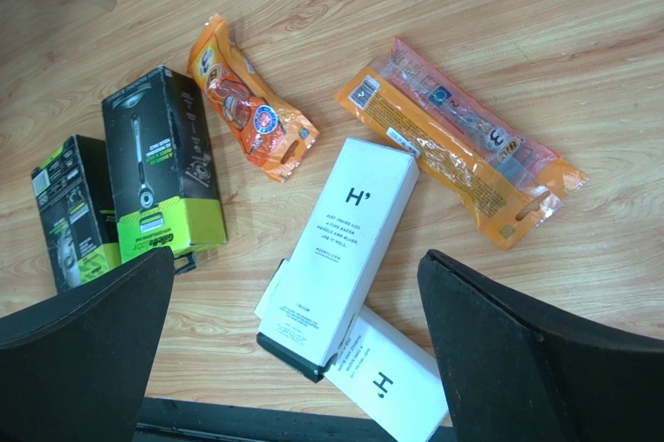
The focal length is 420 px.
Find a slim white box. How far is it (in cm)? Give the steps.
Position in the image: (383, 372)
Opposite edges: (365, 413), (416, 345)
Apparent span = sqrt((416 - 365)^2 + (413 - 345)^2) = 85 px
Physical span ≈ 6.2 cm
Depth = focal length * physical span / apparent span = 420 * 6.2 / 85 = 30.6 cm
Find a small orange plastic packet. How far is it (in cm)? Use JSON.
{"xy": [275, 133], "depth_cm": 37.9}
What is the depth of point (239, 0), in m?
0.439
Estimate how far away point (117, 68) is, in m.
0.531
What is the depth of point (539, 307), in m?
0.088
